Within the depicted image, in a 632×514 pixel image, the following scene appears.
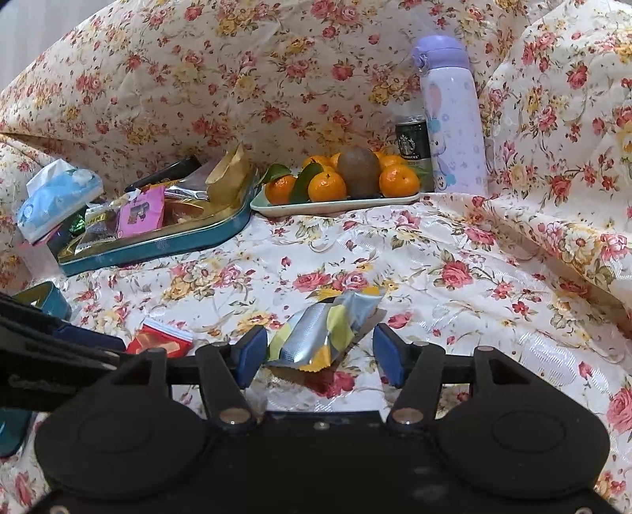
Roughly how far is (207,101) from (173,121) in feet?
0.208

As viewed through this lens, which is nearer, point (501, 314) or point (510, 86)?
point (501, 314)

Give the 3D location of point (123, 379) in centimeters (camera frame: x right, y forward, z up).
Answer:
(-5.6, 6.4, -3.4)

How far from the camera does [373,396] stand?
0.133 m

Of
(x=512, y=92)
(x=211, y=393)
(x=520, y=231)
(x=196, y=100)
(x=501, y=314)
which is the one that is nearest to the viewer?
(x=211, y=393)

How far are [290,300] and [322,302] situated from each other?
63 millimetres

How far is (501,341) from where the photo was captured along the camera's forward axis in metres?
0.139

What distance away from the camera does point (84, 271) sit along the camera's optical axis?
0.928 ft

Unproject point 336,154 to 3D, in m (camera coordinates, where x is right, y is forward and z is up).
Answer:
(0.017, 0.391, 0.146)

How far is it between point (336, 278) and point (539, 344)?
146 millimetres

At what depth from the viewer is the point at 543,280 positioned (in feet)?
0.562

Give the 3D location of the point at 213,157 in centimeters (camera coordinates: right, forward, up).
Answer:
(-17.3, 42.3, 16.1)

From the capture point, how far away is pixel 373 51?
0.957 feet

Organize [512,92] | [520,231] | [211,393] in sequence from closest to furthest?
[211,393] → [520,231] → [512,92]

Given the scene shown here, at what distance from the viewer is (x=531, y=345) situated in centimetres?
12.8

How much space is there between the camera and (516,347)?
0.435 feet

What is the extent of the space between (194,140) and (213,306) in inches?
11.94

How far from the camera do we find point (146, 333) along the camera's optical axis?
0.177 metres

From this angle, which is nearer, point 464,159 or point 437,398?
point 437,398

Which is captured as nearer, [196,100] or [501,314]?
[501,314]

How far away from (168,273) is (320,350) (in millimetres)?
185

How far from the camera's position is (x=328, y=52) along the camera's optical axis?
29.6 centimetres

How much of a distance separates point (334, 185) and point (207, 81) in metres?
0.233
